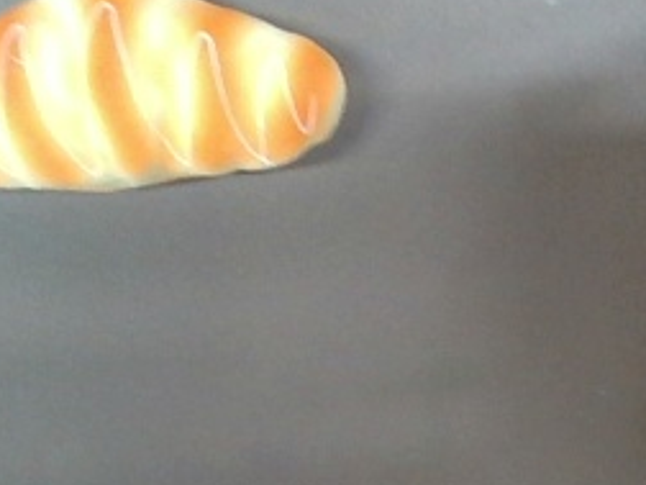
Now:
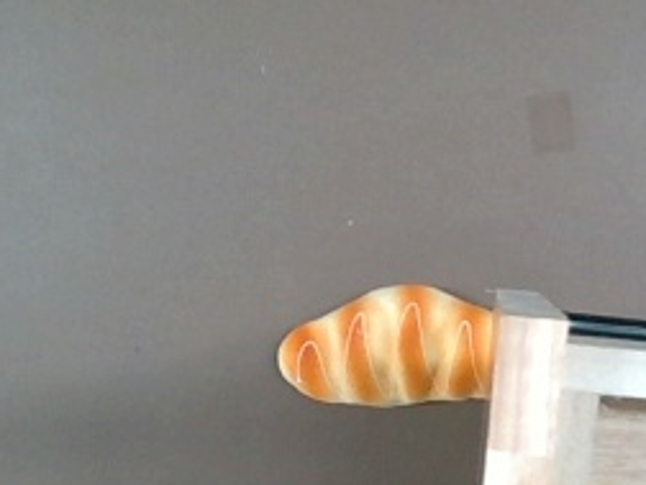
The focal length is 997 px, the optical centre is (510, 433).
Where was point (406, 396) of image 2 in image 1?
[125, 172]
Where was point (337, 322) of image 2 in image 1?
out of view
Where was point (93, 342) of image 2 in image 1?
out of view
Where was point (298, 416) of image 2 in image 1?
out of view
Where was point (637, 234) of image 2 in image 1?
out of view
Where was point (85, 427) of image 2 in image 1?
out of view
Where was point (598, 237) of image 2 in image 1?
out of view
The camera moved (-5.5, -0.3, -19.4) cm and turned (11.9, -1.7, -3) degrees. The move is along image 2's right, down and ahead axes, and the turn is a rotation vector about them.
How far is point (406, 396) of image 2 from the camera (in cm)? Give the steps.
In image 1: (125, 172)
Lens distortion: small
Without the rotation = (125, 172) rotated by (-11.9, 1.7, 3) degrees = (179, 368)
Shift in x = 179 - 406 = -227 px
Pixels from centre = 179 - 510 = -331 px
Depth = (focal length × move right - pixels from centre × move ahead) / shift = (997 × (-5.5) - (-331) × (-19.4)) / (-227) = (-5483.5 - 6421.4) / (-227) = -11904.9 / (-227) = 52.4 cm
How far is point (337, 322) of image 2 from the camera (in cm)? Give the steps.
In image 1: out of view, so can't triangulate
Depth by eye ≈ 51.1 cm
